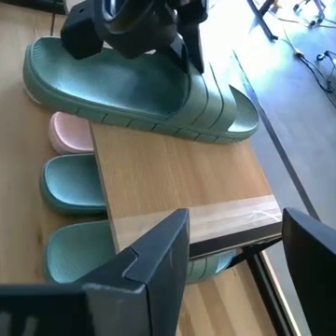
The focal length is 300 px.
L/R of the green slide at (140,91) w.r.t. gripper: left
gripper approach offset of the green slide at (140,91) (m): 0.23
